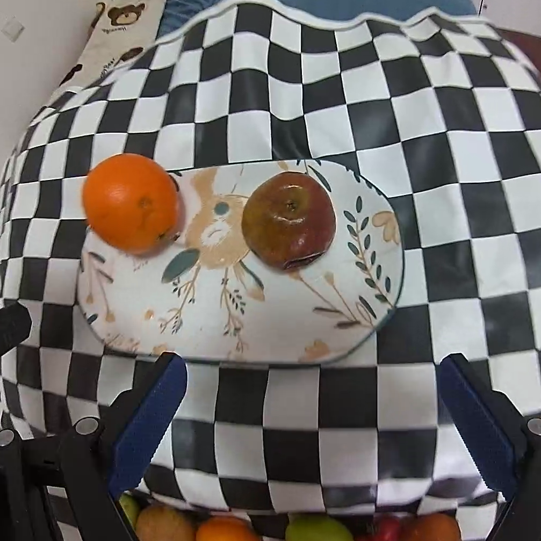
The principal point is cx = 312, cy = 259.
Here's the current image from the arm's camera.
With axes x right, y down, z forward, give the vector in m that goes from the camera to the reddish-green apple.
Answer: (-0.014, -0.027, 0.208)
